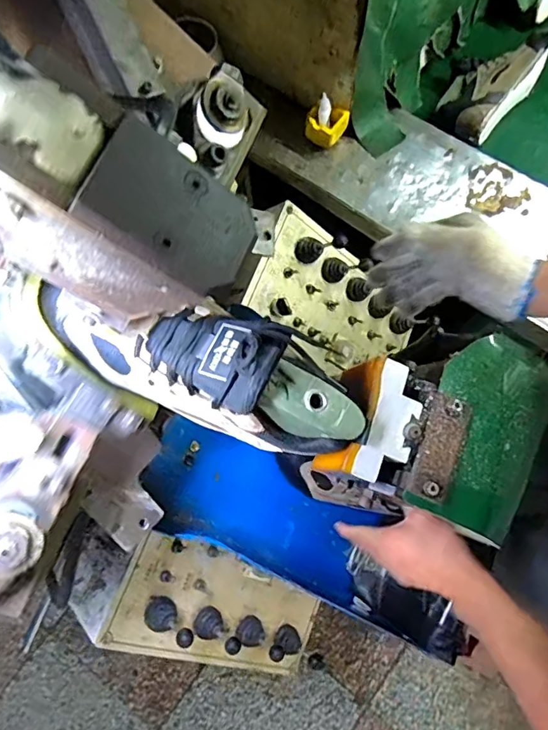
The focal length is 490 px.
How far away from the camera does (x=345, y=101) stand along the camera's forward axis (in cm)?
84.5

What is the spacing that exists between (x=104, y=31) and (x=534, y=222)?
76.9cm

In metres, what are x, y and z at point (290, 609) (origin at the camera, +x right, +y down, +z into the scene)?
(0.025, 0.383, 0.769)

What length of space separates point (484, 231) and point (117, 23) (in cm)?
33.0

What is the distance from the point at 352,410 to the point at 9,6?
0.36 meters

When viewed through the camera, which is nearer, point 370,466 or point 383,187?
point 370,466

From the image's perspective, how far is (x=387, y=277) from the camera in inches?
20.64

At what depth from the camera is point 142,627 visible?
2.070 ft

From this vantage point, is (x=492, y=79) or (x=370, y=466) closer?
(x=370, y=466)

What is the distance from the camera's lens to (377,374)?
1.318 ft

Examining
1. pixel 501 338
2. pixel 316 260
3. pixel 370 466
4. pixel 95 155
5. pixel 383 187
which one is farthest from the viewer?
pixel 383 187

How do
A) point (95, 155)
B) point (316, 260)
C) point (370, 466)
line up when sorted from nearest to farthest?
point (95, 155)
point (370, 466)
point (316, 260)

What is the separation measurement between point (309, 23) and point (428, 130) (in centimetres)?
28.6

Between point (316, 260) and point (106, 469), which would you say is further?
point (316, 260)

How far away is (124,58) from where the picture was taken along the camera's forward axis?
0.33 m

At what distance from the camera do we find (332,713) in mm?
1269

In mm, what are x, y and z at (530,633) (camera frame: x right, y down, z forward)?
(234, 246, 450)

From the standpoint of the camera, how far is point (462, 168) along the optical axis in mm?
874

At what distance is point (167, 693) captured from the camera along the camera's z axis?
51.19 inches

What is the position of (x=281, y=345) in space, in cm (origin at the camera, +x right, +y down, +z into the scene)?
(0.5, -1.4, 33.9)

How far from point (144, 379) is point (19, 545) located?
138mm

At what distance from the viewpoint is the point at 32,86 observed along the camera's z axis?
16.7 centimetres

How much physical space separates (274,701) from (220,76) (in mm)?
1427
